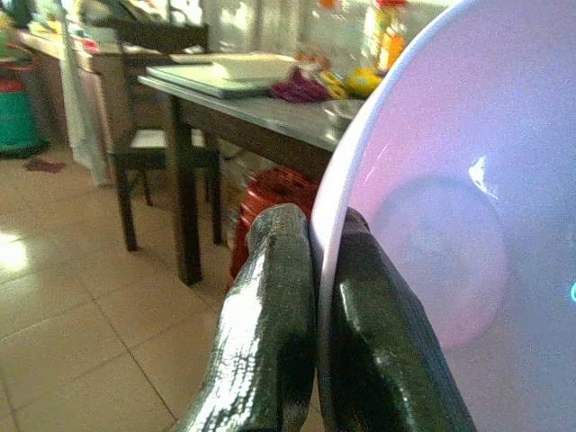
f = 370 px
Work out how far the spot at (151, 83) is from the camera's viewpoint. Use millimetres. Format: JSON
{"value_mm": 965}
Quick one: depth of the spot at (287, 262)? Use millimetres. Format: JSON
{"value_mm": 66}
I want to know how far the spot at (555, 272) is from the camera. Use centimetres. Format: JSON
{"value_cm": 14.6}
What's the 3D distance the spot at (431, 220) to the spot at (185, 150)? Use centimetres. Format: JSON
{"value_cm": 102.1}
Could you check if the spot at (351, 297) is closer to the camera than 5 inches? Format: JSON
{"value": true}
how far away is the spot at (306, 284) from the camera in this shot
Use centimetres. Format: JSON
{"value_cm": 6.3}
